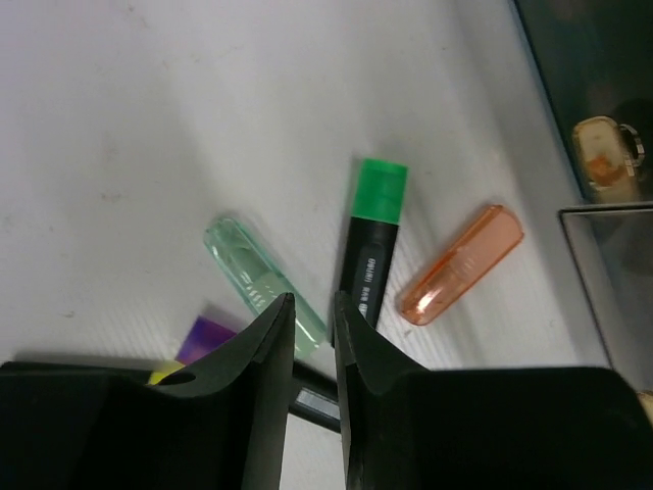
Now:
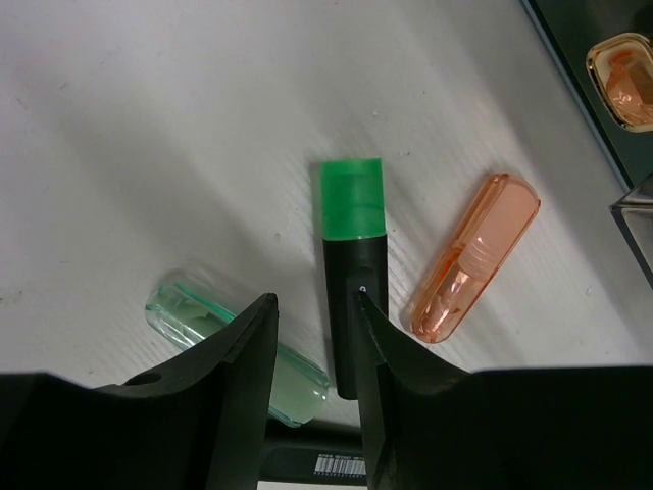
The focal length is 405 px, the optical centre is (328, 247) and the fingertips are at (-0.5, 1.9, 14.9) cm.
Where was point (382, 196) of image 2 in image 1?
[402, 196]
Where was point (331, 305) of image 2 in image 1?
[344, 267]
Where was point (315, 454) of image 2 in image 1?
[300, 386]
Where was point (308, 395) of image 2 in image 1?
[307, 336]
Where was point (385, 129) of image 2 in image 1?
[416, 150]
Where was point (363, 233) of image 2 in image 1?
[382, 218]
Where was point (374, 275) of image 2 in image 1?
[383, 252]
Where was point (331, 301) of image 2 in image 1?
[345, 264]
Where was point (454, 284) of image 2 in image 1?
[443, 280]
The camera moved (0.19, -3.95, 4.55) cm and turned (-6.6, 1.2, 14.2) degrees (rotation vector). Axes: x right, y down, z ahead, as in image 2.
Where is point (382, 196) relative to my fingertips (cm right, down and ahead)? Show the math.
Match in image 1: (402, 196)
Lens distortion: small
With the camera's turn undone = (402, 196) rotated by (6.6, -1.2, -14.2) degrees = (374, 132)
Shift in y = 132 - 196 = -64 px
Pixels from centre = 132 - 247 = -115 px
Depth = (focal length × move down - pixels from centre × move ahead) / shift = (405 × (-3.95) - (-115) × 4.55) / (-64) = (-1599.75 - (-523.25)) / (-64) = -1076.5 / (-64) = 16.8 cm
Right of the camera = (x - centre x) × depth / focal length = (382 - 328) × 16.8 / 405 = 2.2 cm
Down from the camera = (y - centre y) × depth / focal length = (196 - 247) × 16.8 / 405 = -2.1 cm
Offset = (right, down, depth) - fingertips = (2.2, -2.1, 16.8) - (-0.5, 1.9, 14.9) = (2.7, -4.0, 1.9) cm
Between the fingers? no
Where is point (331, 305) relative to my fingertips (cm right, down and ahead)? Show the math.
Match in image 1: (344, 267)
Lens distortion: small
With the camera's turn undone = (344, 267) rotated by (6.6, -1.2, -14.2) degrees = (334, 217)
Shift in y = 217 - 305 = -88 px
Pixels from centre = 217 - 247 = -30 px
Depth = (focal length × move down - pixels from centre × move ahead) / shift = (405 × (-3.95) - (-30) × 4.55) / (-88) = (-1599.75 - (-136.5)) / (-88) = -1463.25 / (-88) = 16.6 cm
Right of the camera = (x - centre x) × depth / focal length = (331 - 328) × 16.6 / 405 = 0.1 cm
Down from the camera = (y - centre y) × depth / focal length = (305 - 247) × 16.6 / 405 = 2.4 cm
Offset = (right, down, depth) - fingertips = (0.1, 2.4, 16.6) - (-0.5, 1.9, 14.9) = (0.6, 0.5, 1.7) cm
Between the fingers? maybe
